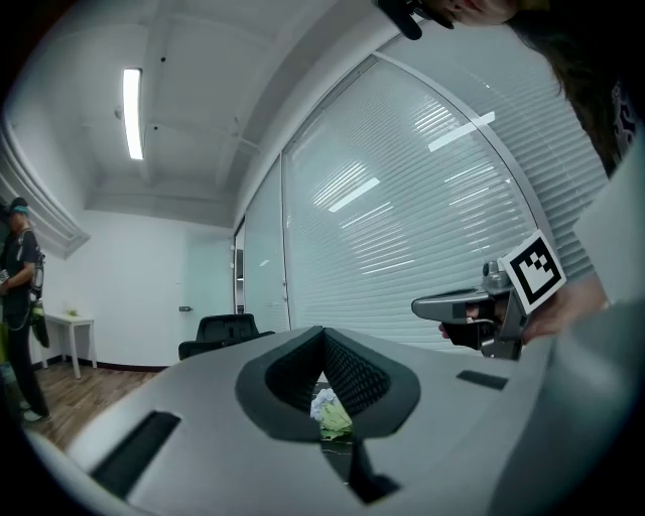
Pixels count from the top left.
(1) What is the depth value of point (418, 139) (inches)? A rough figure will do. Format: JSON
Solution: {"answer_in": 16}
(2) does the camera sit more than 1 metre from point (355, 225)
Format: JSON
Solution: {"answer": false}
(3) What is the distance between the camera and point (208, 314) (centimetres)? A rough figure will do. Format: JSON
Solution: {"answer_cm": 195}
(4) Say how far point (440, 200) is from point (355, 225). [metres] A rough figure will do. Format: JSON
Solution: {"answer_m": 0.32}
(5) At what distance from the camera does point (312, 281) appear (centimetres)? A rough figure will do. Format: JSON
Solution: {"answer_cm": 75}
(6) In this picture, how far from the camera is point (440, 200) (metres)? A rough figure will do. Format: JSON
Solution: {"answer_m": 0.37}
